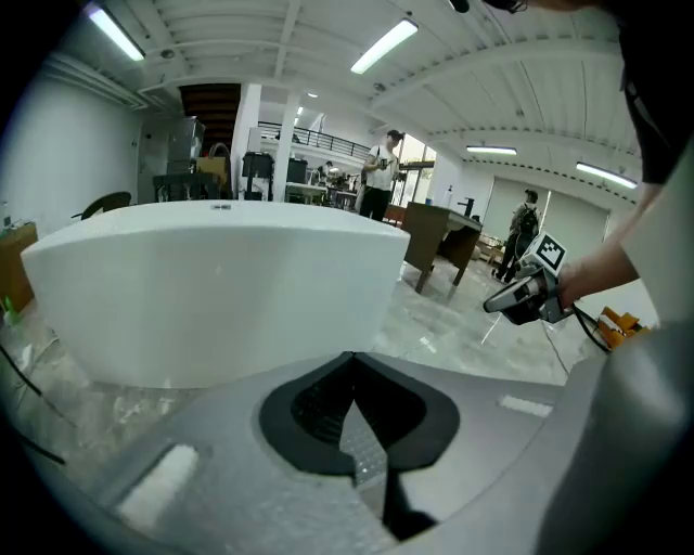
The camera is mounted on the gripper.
- Taking 20 cm as the threshold, is pixel (219,265) beyond it from the camera? Yes or no?
- Yes
- Taking 700 cm as the threshold, is pixel (459,144) beyond it from the camera? Yes or no?
- No
- Taking 90 cm as the threshold, is pixel (355,291) beyond it from the camera? Yes or no?
- No
- Taking 50 cm as the threshold, is pixel (206,282) beyond it from the camera? Yes or no?
- No
- Taking 70 cm as the threshold, is pixel (252,335) beyond it from the camera? Yes or no?
- No
